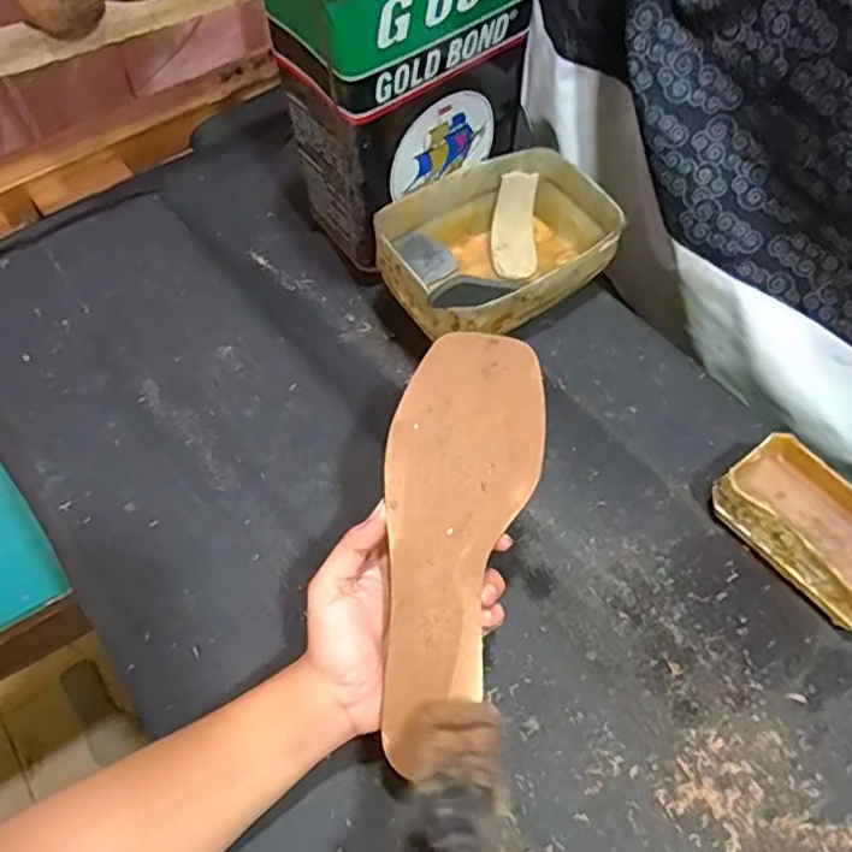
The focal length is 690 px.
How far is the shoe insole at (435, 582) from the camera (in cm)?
36.5
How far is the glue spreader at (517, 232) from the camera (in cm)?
58.9
